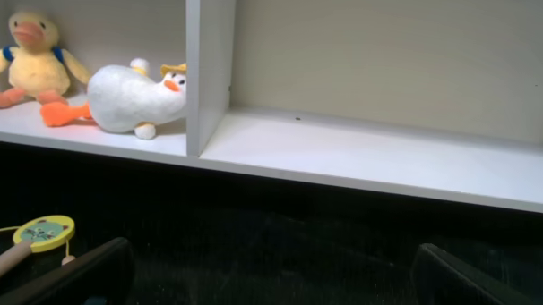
fingertip approach distance the white divider at (204,24)	23.2 cm
depth to the wooden handle at (9,259)	25.3 cm
end effector lateral offset to the white divider at (204,24)	left 8.3 cm
